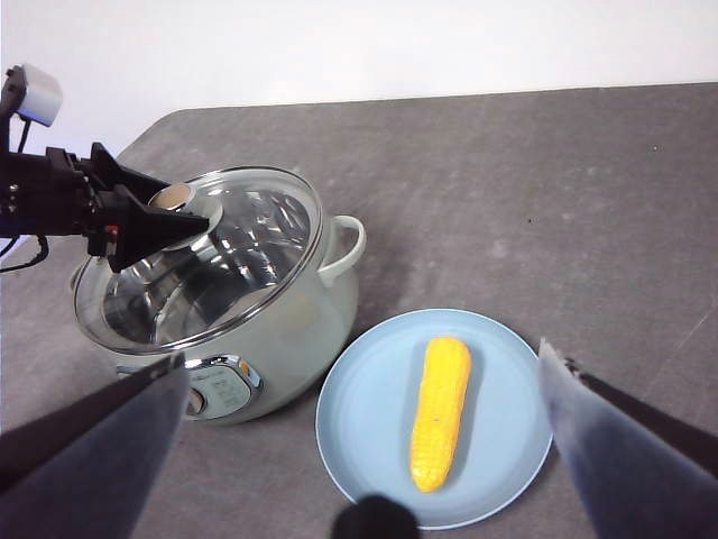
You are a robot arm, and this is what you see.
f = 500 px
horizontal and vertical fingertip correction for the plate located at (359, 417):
Left: 1 cm, down: 21 cm.
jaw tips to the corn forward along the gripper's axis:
22 cm.
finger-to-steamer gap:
29 cm.
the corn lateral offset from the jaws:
Right: 6 cm.
